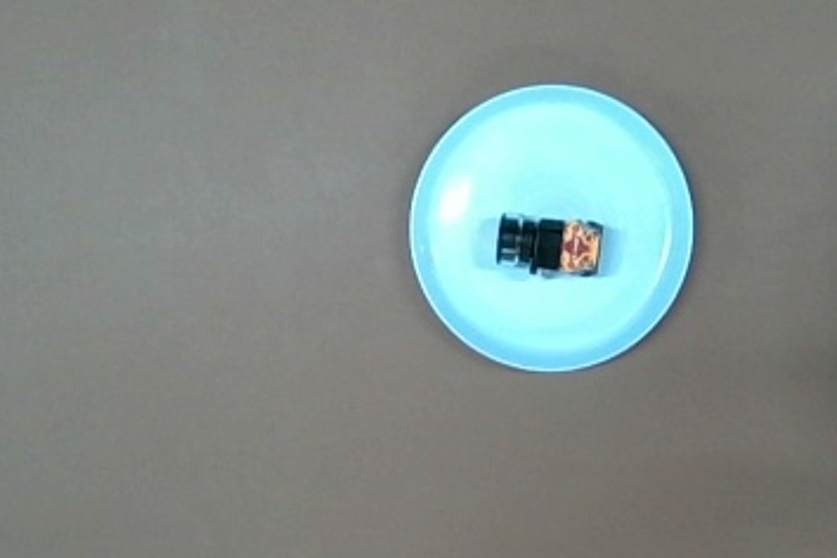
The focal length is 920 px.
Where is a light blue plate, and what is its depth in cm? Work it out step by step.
Position in the image: (544, 150)
Edge pixels: (550, 86), (550, 370)
Span in the image = 370 - 86 = 284 px
Real span ≈ 18.5 cm
Depth = focal length × real span / span in the image = 920 × 18.5 / 284 = 59.9 cm
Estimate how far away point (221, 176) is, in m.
0.622
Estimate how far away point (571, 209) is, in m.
0.610
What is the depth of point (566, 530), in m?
0.649
